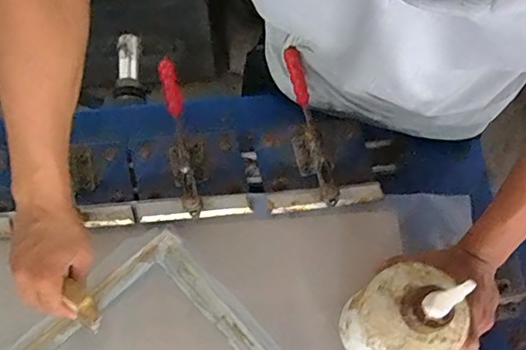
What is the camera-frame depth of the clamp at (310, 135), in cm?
61.1
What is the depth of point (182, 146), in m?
0.588
